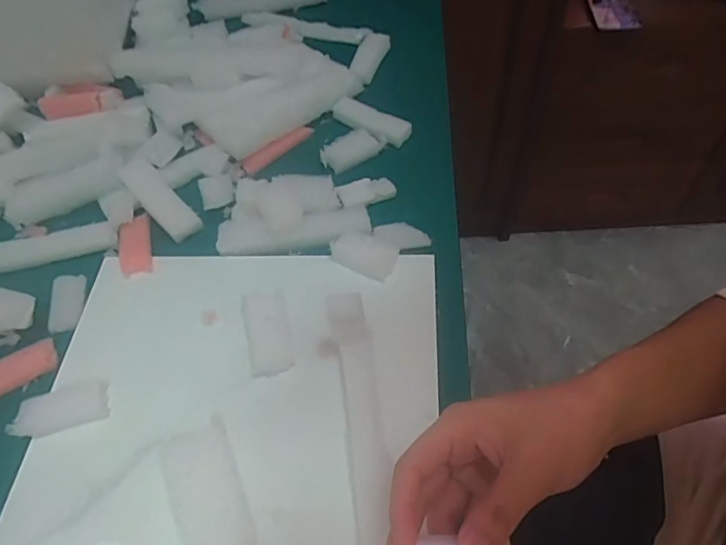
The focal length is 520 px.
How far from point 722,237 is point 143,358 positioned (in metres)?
1.44

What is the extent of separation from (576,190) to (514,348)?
1.430 ft

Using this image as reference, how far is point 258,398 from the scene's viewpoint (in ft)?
1.28

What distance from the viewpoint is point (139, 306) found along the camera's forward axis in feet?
1.46

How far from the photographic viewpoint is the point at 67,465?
14.62 inches

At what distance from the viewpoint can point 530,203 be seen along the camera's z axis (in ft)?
4.40

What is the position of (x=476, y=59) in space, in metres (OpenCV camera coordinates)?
(0.226, -0.421, 1.036)

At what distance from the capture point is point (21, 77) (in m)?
0.59

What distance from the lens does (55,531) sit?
0.35 meters

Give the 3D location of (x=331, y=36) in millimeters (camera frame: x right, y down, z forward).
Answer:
(-40, -299, 664)

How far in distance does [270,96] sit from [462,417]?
40.1 cm

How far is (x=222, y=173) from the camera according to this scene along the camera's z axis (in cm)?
51.4

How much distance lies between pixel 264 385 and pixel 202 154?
261 mm

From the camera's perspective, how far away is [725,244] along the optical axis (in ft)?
4.30

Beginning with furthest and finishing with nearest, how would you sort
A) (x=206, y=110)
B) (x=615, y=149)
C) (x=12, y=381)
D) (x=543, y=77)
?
(x=615, y=149) → (x=543, y=77) → (x=206, y=110) → (x=12, y=381)

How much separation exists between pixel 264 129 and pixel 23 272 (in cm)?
26.6

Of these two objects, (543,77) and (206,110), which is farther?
(543,77)

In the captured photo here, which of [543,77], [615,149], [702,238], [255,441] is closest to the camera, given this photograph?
[255,441]

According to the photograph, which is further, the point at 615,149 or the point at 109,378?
the point at 615,149

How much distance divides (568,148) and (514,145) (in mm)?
126

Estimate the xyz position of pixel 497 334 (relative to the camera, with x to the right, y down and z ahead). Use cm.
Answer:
(32.0, 14.6, 124.2)

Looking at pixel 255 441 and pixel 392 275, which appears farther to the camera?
pixel 392 275

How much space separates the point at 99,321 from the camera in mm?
438
